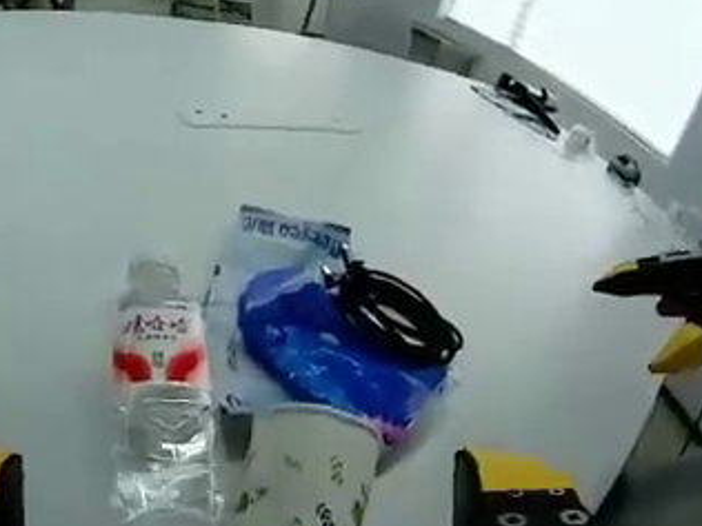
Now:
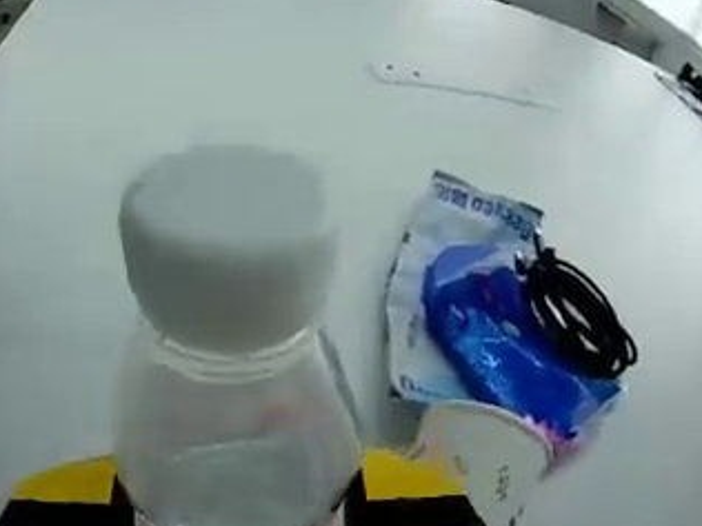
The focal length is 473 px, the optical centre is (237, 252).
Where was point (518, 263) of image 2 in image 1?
[327, 277]
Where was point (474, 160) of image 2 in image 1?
[283, 190]
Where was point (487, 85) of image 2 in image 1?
[295, 119]
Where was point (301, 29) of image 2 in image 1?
[113, 83]
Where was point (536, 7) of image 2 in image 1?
[349, 38]
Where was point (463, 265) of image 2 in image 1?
[273, 287]
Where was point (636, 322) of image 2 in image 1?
[462, 314]
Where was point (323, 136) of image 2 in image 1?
[134, 184]
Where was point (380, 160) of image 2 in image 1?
[190, 202]
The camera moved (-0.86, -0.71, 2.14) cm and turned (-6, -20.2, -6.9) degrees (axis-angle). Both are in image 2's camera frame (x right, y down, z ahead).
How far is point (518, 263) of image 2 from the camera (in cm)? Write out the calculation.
In image 1: (327, 277)
Lens distortion: too large to triangulate
Depth: about 26.3 cm
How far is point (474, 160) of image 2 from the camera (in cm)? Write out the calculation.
In image 1: (283, 190)
Lens distortion: too large to triangulate
Depth: about 40.5 cm
